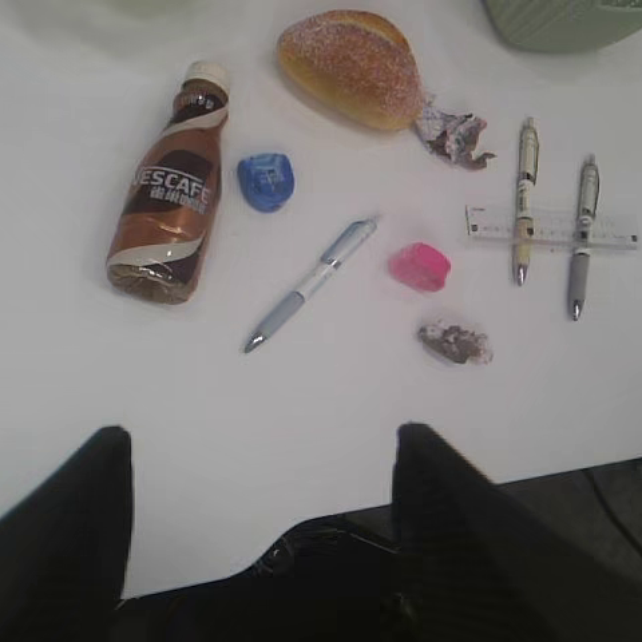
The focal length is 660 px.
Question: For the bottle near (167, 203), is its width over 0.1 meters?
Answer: No

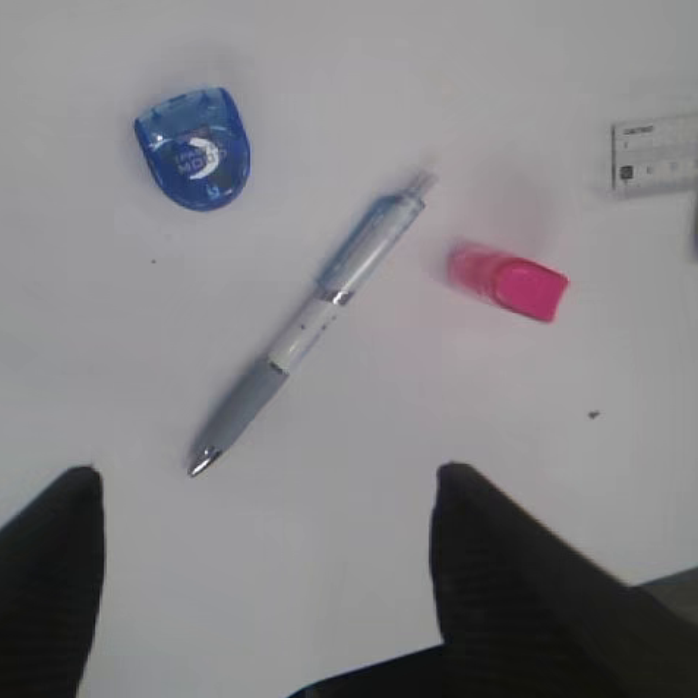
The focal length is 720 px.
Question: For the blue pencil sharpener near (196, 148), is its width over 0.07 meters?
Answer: No

